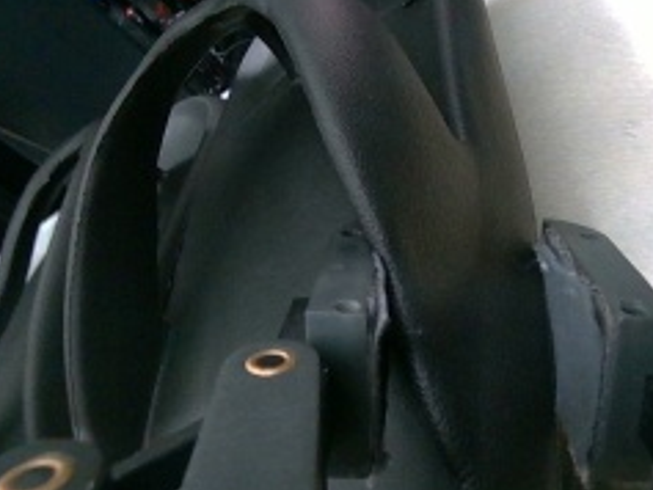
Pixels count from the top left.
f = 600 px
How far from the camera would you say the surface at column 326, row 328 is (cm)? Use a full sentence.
The distance from the camera to the surface at column 326, row 328 is 7.4 cm.

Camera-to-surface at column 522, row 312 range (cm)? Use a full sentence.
The scene depth at the surface at column 522, row 312 is 9.0 cm.

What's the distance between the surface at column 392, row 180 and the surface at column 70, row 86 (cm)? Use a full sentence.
A straight line from the surface at column 392, row 180 to the surface at column 70, row 86 would be 162.4 cm long.

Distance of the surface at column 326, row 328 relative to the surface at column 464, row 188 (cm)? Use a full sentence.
The estimated distance from the surface at column 326, row 328 to the surface at column 464, row 188 is 3.7 cm.

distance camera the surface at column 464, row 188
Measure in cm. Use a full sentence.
The scene depth at the surface at column 464, row 188 is 9.6 cm.

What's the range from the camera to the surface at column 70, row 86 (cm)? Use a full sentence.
The distance between the lens and the surface at column 70, row 86 is 154.2 cm.

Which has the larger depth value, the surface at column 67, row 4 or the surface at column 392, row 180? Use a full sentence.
Comparing the surface at column 392, row 180 and the surface at column 67, row 4, the more distant object is the surface at column 67, row 4.

